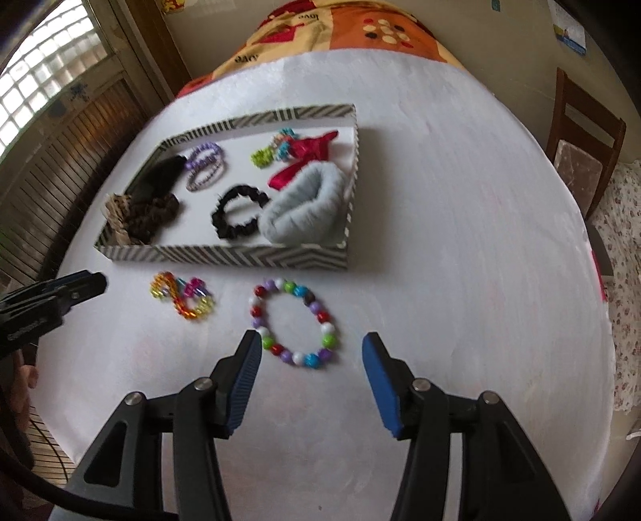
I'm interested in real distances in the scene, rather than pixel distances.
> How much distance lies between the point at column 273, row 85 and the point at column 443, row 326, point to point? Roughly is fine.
approx. 0.44 metres
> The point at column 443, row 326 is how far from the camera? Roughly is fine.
approx. 0.16 metres
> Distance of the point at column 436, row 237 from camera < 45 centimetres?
yep
